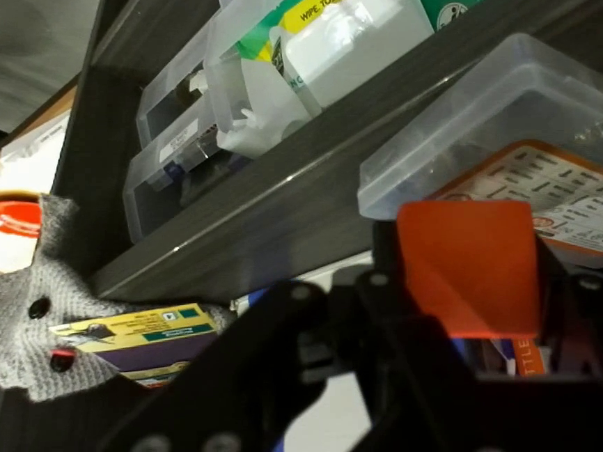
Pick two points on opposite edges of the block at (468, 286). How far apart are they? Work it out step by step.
Real size ≈ 3.8 cm
Edge pixels: (468, 201), (469, 338)
Size in the image = √((469 − 468)² + (338 − 201)²) = 137 px
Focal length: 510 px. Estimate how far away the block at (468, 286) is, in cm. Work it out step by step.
Distance from the camera = focal length × real size / size in the image = 510 × 3.8 / 137 = 14.1 cm
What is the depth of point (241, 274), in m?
0.351
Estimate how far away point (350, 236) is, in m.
0.303
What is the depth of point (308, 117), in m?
0.415
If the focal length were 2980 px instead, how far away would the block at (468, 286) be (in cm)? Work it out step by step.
Distance from the camera = focal length × real size / size in the image = 2980 × 3.8 / 137 = 82.7 cm
